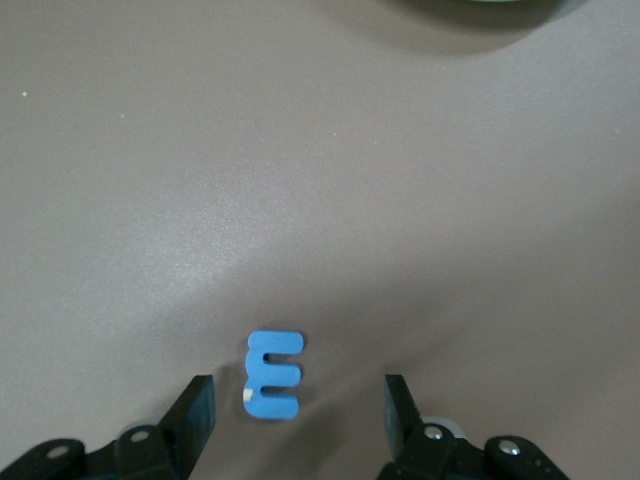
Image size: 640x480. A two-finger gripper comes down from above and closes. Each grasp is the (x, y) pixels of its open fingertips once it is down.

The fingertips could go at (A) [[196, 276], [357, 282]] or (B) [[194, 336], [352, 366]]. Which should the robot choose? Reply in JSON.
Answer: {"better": "B", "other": "misses"}

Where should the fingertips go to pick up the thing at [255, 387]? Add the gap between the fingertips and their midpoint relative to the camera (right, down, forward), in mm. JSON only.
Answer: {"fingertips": [[220, 368], [323, 375]], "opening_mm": 46, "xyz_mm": [-22, 57, 172]}

